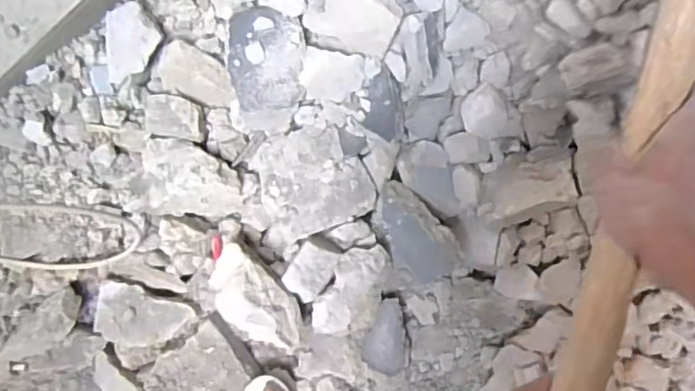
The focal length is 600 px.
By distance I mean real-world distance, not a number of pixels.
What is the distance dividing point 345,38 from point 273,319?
356 mm

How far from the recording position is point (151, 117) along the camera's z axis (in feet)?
2.555

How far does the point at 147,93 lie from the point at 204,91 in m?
0.079

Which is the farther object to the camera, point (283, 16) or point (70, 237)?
point (70, 237)

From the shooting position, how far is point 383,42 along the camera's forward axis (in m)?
0.689

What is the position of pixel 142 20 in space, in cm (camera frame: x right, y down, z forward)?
(-25.1, -21.7, 74.7)

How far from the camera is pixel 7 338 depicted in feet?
2.841

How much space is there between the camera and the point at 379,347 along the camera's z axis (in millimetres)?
779

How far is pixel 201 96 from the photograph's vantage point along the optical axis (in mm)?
770

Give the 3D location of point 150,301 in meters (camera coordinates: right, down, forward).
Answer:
(-0.264, 0.143, 0.823)

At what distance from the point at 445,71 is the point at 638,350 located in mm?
423

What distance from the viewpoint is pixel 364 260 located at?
2.494 feet

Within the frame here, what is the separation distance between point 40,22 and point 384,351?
58.2 cm

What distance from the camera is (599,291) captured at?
40.2cm

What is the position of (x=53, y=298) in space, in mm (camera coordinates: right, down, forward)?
(-396, 139, 830)

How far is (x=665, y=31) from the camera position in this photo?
1.355 feet

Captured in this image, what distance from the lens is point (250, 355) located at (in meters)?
0.837

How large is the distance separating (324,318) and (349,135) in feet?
0.773

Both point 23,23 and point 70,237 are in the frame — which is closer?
point 23,23

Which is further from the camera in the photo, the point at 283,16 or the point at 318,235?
the point at 318,235

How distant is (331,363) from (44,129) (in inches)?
18.71
